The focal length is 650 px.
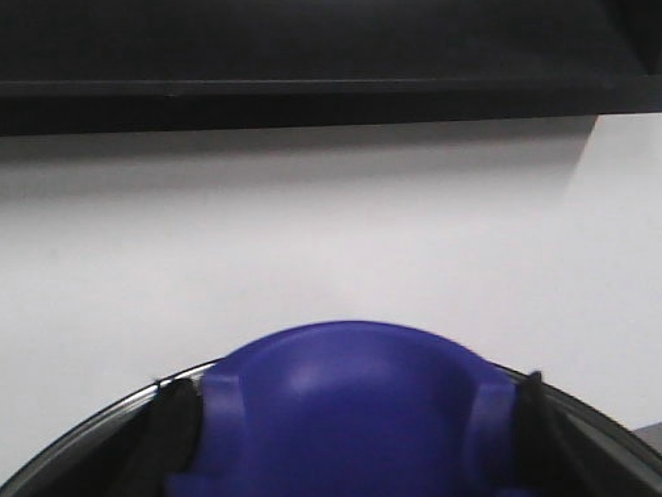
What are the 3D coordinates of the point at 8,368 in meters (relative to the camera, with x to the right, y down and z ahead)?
(-0.177, 0.066, 0.366)

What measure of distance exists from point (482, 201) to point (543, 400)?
1.179 feet

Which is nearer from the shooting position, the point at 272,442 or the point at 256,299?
the point at 272,442

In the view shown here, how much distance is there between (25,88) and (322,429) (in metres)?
0.209

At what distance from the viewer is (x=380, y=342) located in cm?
12.7

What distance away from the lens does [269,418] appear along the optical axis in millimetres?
116

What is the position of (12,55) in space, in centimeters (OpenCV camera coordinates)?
(-13.0, -7.9, 27.2)

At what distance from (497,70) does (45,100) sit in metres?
0.229

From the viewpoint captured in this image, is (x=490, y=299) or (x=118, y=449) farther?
(x=490, y=299)

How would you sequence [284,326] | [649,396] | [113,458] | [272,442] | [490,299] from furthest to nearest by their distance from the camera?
1. [649,396]
2. [490,299]
3. [284,326]
4. [272,442]
5. [113,458]

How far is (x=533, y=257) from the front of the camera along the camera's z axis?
48.5 centimetres

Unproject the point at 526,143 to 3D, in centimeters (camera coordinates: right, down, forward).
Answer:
(13.6, -7.3, 44.9)

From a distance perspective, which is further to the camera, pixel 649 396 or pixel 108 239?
pixel 649 396

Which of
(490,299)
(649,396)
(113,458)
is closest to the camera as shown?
(113,458)

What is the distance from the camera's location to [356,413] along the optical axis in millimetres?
120

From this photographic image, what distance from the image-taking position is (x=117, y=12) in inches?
11.39

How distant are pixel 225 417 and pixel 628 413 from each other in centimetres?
57.4

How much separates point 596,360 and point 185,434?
0.514 metres

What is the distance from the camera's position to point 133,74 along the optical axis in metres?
0.286

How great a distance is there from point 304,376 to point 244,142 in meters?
0.268

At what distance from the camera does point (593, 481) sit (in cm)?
8.1

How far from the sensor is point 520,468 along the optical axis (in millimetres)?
105

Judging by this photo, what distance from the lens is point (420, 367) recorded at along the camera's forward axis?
0.122m
